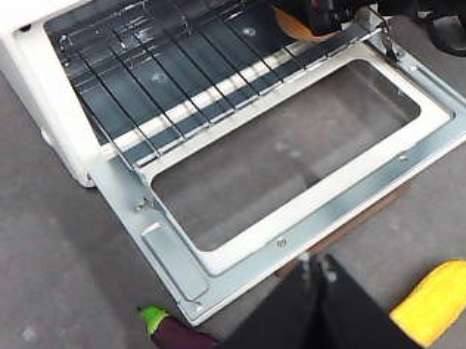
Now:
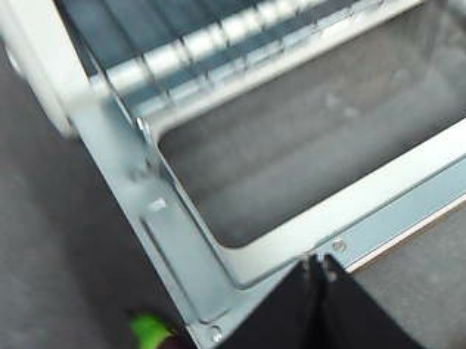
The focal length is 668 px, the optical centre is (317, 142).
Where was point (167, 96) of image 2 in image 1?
[156, 152]
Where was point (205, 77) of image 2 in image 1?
[183, 136]
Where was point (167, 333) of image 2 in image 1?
[165, 314]
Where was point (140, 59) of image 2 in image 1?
[136, 129]
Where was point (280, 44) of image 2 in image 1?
[236, 109]
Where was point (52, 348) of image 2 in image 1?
[85, 336]
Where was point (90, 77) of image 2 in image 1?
[102, 144]
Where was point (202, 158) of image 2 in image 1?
[184, 193]
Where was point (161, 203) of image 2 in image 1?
[156, 226]
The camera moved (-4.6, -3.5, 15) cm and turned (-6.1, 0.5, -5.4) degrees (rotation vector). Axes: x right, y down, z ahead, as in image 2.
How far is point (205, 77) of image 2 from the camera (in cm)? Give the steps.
Match in image 1: (183, 136)
Lens distortion: small
Corrected for the turn = (183, 136) rotated by (6.1, -0.5, 5.4) degrees = (180, 52)
Shift in x = 180 - 205 = -25 px
Pixels from centre = 180 - 317 = -137 px
Depth = (focal length * move right - pixels from centre * move ahead) / shift = (668 * (-4.6) - (-137) * 15) / (-25) = (-3072.8 - (-2055)) / (-25) = -1017.8 / (-25) = 40.7 cm
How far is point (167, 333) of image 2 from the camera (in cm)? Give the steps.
Match in image 1: (165, 314)
Lens distortion: small
Corrected for the turn = (165, 314) rotated by (6.1, -0.5, 5.4) degrees = (150, 225)
Shift in y = 225 - 333 = -108 px
Pixels from centre = 225 - 142 = 83 px
Depth = (focal length * move down - pixels from centre * move ahead) / shift = (668 * (-3.5) - 83 * 15) / (-108) = (-2338 - 1245) / (-108) = -3583 / (-108) = 33.2 cm
